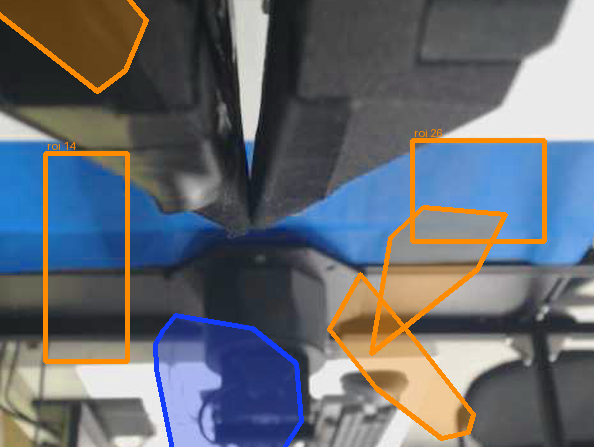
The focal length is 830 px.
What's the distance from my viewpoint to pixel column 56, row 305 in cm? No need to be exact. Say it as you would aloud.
seventy-seven centimetres
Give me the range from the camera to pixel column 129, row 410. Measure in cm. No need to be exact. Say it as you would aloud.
one hundred twenty-eight centimetres
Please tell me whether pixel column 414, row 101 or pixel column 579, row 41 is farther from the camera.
pixel column 579, row 41
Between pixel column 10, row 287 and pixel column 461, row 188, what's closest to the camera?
pixel column 461, row 188
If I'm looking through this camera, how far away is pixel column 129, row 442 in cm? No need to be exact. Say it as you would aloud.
one hundred forty-three centimetres
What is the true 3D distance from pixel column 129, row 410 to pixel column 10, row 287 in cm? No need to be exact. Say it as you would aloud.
fifty-nine centimetres
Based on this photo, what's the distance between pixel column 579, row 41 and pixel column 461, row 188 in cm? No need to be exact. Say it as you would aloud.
seventeen centimetres
